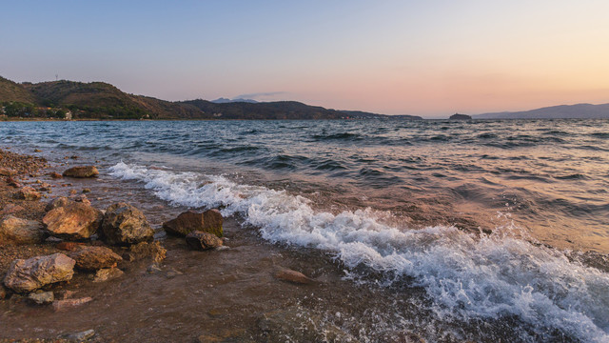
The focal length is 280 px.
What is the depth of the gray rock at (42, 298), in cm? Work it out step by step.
Endpoints: (28, 298), (54, 297)
True size ≈ 28.0 cm
Size in pixels = √((54 − 28)² + (298 − 297)²) = 26 px
Depth = focal length × true size ÷ size in pixels = 280 × 28.0 ÷ 26 = 301.5 cm
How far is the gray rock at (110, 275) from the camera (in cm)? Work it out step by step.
Endpoints: (93, 276), (123, 272)
True size ≈ 38.3 cm
Size in pixels = √((123 − 93)² + (276 − 272)²) = 30 px
Depth = focal length × true size ÷ size in pixels = 280 × 38.3 ÷ 30 = 357.5 cm
